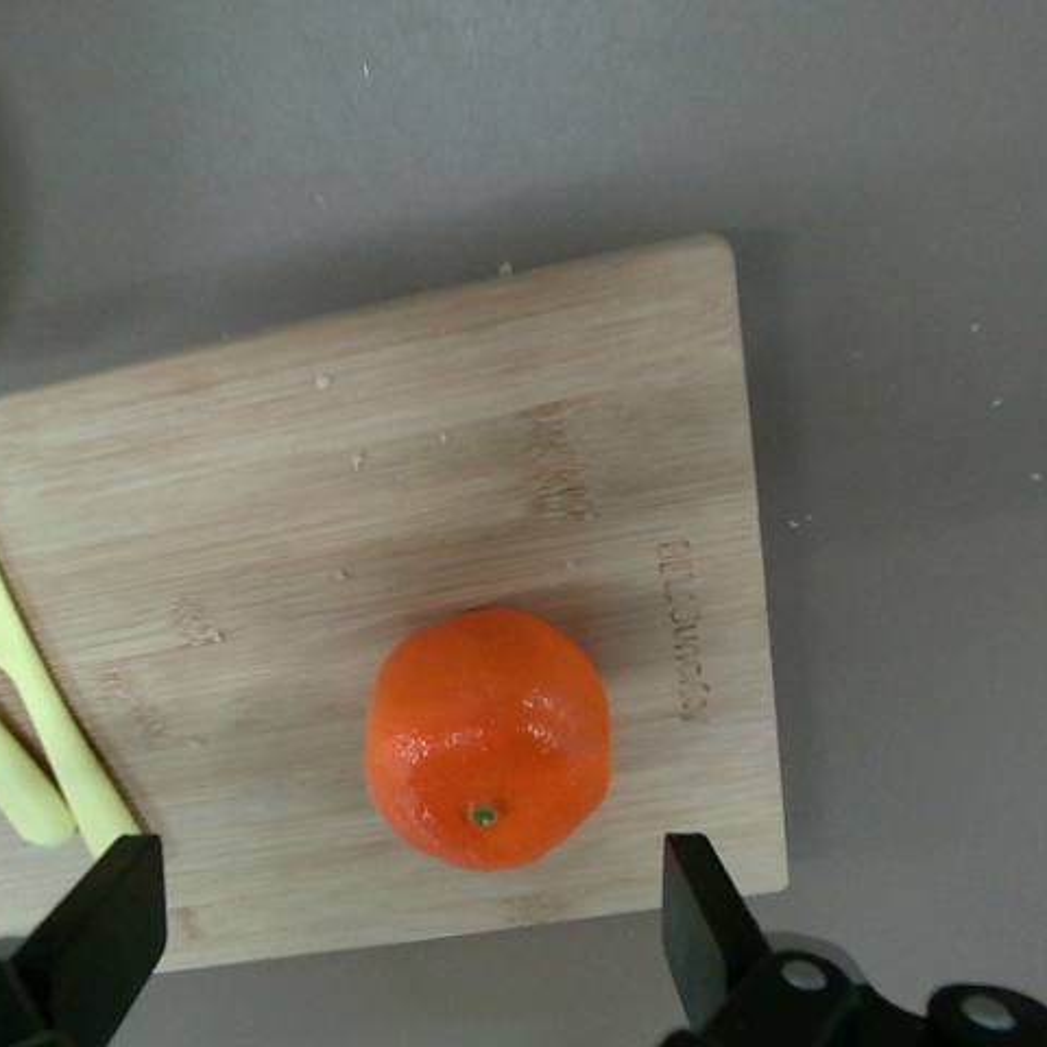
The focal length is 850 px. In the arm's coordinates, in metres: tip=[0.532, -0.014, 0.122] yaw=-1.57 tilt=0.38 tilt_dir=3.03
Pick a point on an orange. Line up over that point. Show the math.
Orange: at (489, 736)
Spot straight below the gripper: (449, 577)
Offset right in the image ≈ 0.013 m
Offset up in the image ≈ -0.017 m
Image right, in the arm's axes = (cos(yaw), sin(yaw)) = (cos(-1.57), sin(-1.57)) = (0.001, -1.000)
Image up, in the arm's axes = (-sin(yaw), cos(yaw)) = (1.000, 0.001)
Move = offset right × image right + offset up × image up = 0.013 × (0.001, -1.000) + (-0.017) × (1.000, 0.001) = (-0.017, -0.013) m
Goal = tip + move = (0.532, -0.014) + (-0.017, -0.013) = (0.515, -0.027) m
Length of the move = √((-0.017)² + (-0.013)²) = 0.021 m
Lined up before moving (within 0.02 m)? 0.021 ≥ 0.02, so no
